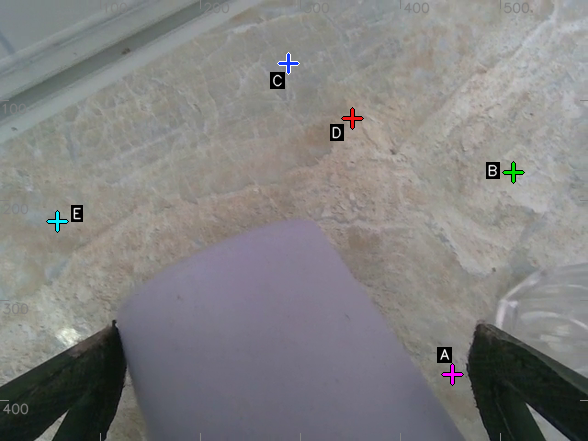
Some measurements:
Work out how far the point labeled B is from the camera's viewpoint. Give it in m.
0.174 meters

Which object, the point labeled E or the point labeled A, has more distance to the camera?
the point labeled A

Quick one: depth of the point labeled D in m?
0.159 meters

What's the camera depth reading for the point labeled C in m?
0.157 meters

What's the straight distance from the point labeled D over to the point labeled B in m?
0.086 meters

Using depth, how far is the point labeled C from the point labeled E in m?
0.111 meters

